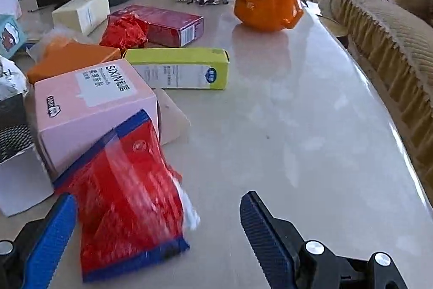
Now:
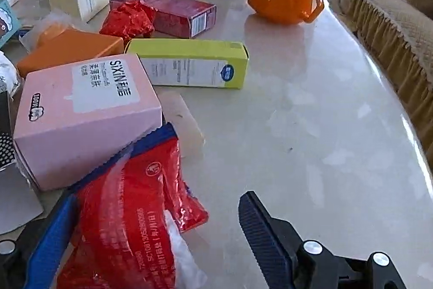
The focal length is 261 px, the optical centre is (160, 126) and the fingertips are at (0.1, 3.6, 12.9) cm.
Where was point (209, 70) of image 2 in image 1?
[195, 73]
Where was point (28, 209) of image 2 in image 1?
[40, 190]
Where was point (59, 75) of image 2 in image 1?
[66, 80]
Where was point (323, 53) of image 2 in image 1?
[305, 55]
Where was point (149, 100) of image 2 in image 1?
[145, 92]
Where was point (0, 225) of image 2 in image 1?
[15, 204]
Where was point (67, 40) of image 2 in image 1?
[70, 51]
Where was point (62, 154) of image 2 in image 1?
[79, 139]
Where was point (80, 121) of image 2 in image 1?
[93, 112]
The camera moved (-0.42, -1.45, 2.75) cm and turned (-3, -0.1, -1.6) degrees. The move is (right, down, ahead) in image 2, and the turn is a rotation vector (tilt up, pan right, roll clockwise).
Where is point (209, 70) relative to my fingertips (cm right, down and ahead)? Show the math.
Same point in image 1: (195, 73)
Lens distortion: small
Corrected for the turn = (195, 73) rotated by (3, 0.1, 1.6) degrees = (198, 60)
Shift in x = 198 - 209 = -11 px
Pixels from centre = 198 - 160 = 38 px
Depth = (focal length · move right - pixels from centre · move ahead) / shift = (261 · (-0.42) - 38 · 2.75) / (-11) = (-109.62 - 104.5) / (-11) = -214.12 / (-11) = 19.5 cm
Right of the camera ≈ 3.8 cm
Down from the camera ≈ -4.3 cm
From the fingertips = (right, down, depth) - fingertips = (3.8, -4.3, 19.5) - (0.1, 3.6, 12.9) = (3.7, -7.9, 6.6) cm
Would closing now pinch that exact spot? no
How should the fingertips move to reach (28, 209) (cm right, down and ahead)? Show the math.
Same point in image 1: (40, 190)
Lens distortion: too large to triangulate
Depth ≈ 12.3 cm
Right of the camera ≈ -7.1 cm
Down from the camera ≈ 4.5 cm
From the fingertips = (right, down, depth) - fingertips = (-7.1, 4.5, 12.3) - (0.1, 3.6, 12.9) = (-7.2, 0.9, -0.6) cm
Would closing now pinch that exact spot? no
